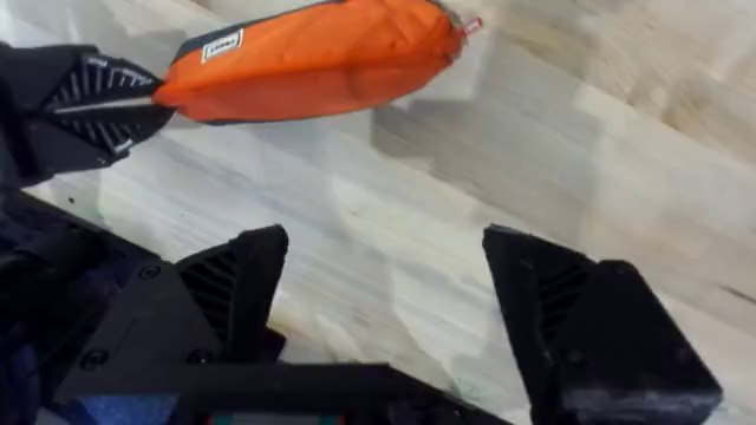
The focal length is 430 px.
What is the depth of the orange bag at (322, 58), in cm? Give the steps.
Real span ≈ 22.7 cm
Endpoints: (163, 85), (464, 35)
Apparent span = √((464 - 163)² + (85 - 35)²) = 305 px
Distance from the camera = focal length × real span / apparent span = 430 × 22.7 / 305 = 32.0 cm
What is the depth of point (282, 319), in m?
0.53
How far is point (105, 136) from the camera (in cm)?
31.1
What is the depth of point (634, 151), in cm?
37.8
